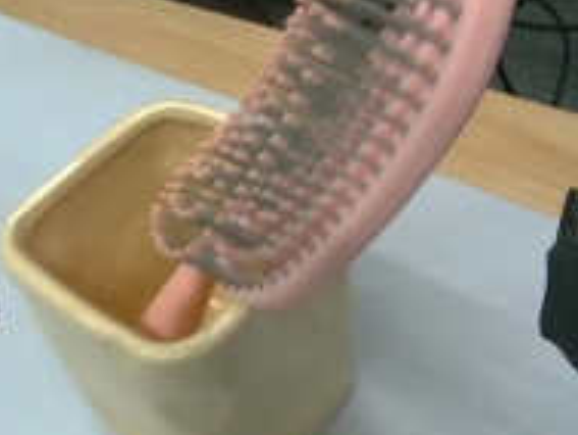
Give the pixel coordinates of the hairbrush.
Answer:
[362, 62]

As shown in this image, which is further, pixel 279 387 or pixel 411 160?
pixel 279 387

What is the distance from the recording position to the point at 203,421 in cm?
17.7

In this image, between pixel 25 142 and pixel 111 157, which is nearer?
pixel 111 157

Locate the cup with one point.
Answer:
[188,341]

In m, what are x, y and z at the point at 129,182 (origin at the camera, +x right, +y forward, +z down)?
(-0.054, 0.221, -0.012)

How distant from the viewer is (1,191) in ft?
1.163

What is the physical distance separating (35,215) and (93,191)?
2.3cm

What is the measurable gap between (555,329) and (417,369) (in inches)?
6.95

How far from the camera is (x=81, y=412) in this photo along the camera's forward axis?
26.3 cm

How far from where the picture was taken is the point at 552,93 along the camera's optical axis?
51.64 inches

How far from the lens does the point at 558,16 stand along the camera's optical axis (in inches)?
57.77

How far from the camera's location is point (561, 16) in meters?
1.469

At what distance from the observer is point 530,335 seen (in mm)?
274

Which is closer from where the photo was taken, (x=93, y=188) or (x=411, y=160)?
(x=411, y=160)

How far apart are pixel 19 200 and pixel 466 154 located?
241mm

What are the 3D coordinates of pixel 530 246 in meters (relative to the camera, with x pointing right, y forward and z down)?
(0.102, 0.302, 0.012)

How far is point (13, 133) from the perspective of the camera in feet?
1.274

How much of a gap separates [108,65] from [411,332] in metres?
0.268
